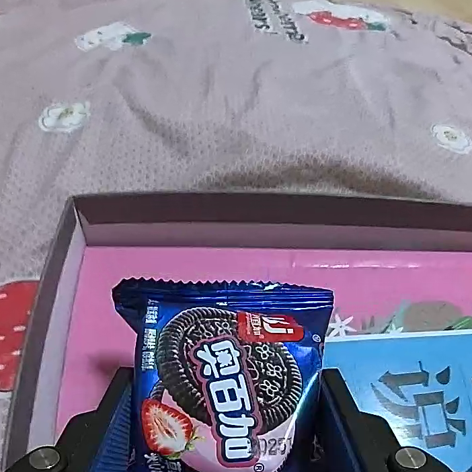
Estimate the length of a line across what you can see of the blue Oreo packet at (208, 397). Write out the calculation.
True size: about 5.0 cm
Opposite edges: (131, 398), (317, 397)
Apparent size = sqrt((317 - 131)^2 + (398 - 397)^2) = 186 px
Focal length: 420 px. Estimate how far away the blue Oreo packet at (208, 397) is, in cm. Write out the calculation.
Distance = focal length * true size / apparent size = 420 * 5.0 / 186 = 11.3 cm
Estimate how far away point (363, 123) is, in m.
0.260
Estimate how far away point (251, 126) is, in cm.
24.2
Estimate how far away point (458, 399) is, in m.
0.152
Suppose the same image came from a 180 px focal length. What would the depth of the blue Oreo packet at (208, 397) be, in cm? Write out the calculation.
Distance = focal length * true size / apparent size = 180 * 5.0 / 186 = 4.8 cm
